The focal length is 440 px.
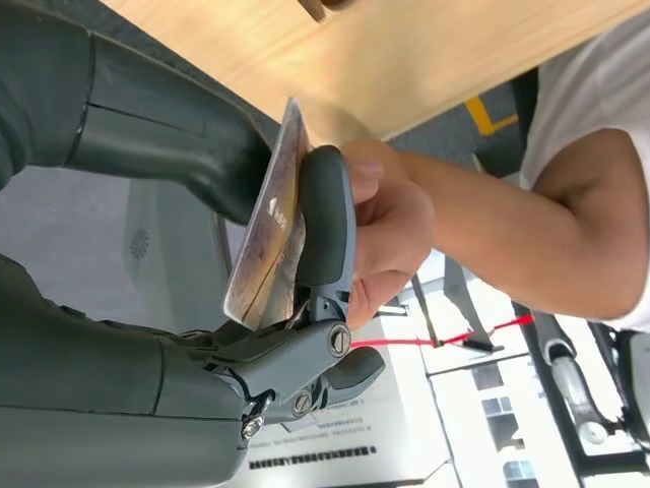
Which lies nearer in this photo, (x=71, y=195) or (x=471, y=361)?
(x=71, y=195)

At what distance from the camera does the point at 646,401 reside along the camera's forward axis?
4.661ft

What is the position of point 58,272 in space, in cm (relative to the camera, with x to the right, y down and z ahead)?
(-152.5, 16.5, 237.3)

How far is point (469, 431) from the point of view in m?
4.686

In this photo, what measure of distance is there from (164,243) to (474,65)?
90.3cm

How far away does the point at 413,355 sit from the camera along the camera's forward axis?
16.087 feet

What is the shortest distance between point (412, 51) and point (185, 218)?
0.951 metres

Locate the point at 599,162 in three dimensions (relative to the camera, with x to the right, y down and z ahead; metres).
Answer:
(0.304, -0.091, 0.510)

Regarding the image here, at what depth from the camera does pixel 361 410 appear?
14.347ft

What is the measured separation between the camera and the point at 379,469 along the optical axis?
4.186 meters

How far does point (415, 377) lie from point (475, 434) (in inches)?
32.92

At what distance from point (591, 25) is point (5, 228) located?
2.161 m

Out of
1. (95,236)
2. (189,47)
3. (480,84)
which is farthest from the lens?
(95,236)

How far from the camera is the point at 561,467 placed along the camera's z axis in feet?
14.278

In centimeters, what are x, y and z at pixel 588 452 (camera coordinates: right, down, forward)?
(249.5, 198.9, 430.9)

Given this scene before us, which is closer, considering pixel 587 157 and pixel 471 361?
pixel 587 157

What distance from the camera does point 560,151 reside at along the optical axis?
56.4cm

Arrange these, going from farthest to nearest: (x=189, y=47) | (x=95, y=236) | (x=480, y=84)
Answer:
(x=95, y=236), (x=480, y=84), (x=189, y=47)

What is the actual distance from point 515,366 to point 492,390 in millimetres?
352

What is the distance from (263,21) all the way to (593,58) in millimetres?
401

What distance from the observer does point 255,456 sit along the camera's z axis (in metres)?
4.534

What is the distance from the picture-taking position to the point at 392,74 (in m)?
0.432
